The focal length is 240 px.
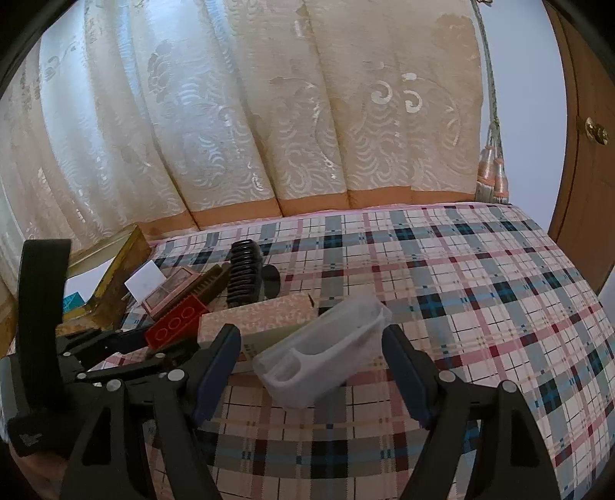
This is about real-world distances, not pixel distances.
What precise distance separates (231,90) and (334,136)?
142mm

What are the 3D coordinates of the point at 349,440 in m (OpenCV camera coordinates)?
(0.023, 0.104, 0.110)

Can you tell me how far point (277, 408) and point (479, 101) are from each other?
1.290ft

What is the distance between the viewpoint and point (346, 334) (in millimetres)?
117

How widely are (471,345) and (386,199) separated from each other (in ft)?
0.753

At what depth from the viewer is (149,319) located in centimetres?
21.5

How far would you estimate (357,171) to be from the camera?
288 mm

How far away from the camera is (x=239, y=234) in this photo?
31.3 cm

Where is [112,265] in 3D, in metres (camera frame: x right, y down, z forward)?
(-0.257, 0.001, 0.227)

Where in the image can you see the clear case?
(327, 358)

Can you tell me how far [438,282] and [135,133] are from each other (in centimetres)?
42.8

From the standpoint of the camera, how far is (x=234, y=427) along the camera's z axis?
0.124 m

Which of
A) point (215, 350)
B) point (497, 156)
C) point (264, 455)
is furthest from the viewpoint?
point (497, 156)

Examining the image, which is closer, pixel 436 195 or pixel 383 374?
pixel 383 374

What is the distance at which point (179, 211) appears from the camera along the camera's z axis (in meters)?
0.337

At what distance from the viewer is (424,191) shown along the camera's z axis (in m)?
0.299

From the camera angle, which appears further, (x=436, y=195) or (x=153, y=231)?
(x=153, y=231)

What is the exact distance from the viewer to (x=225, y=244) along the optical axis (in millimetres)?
305
